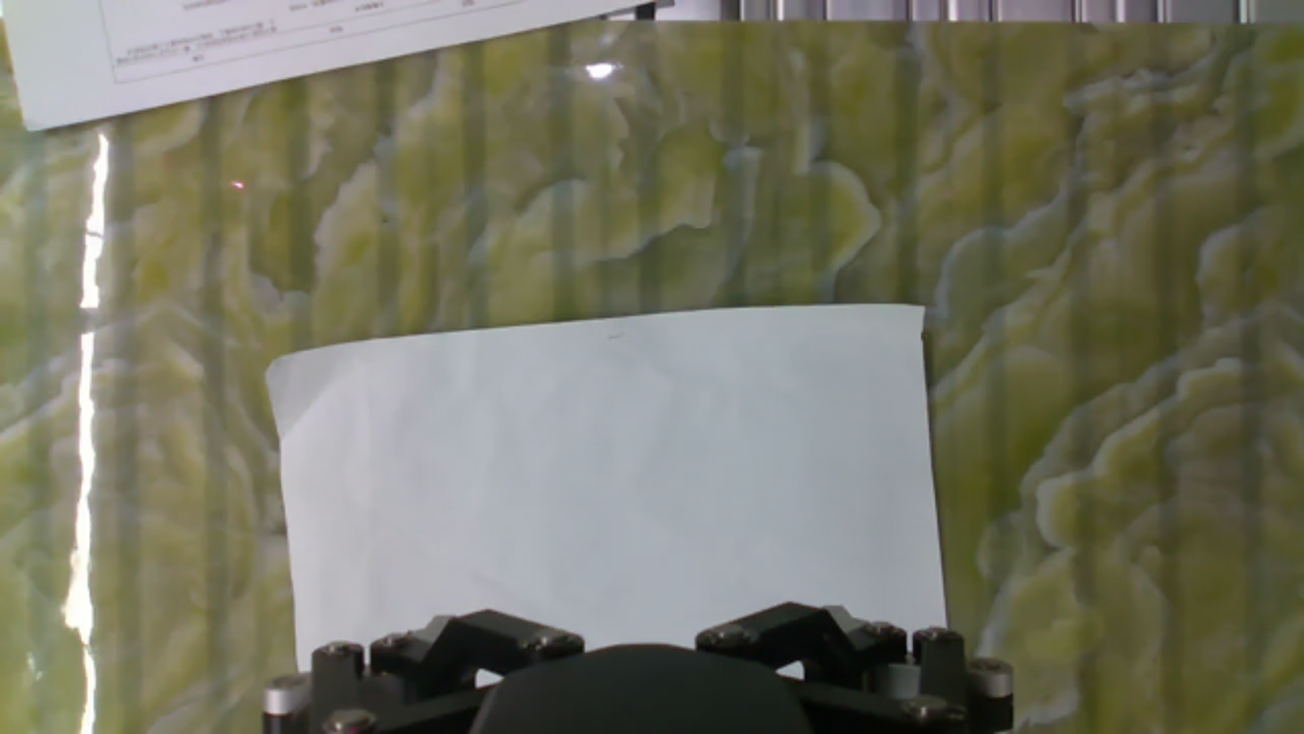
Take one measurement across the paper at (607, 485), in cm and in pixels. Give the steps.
True size ≈ 29.5 cm
Edges: (286, 511), (927, 460)
Size in pixels = sqrt((927 - 286)^2 + (511 - 460)^2) = 643 px
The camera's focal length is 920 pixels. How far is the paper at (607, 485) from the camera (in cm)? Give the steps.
Distance from the camera = focal length * true size / size in pixels = 920 * 29.5 / 643 = 42.2 cm
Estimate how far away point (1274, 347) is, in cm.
43.3
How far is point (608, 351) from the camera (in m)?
0.424
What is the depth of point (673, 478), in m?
0.423
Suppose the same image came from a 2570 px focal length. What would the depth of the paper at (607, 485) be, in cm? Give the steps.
Distance from the camera = focal length * true size / size in pixels = 2570 * 29.5 / 643 = 117.9 cm
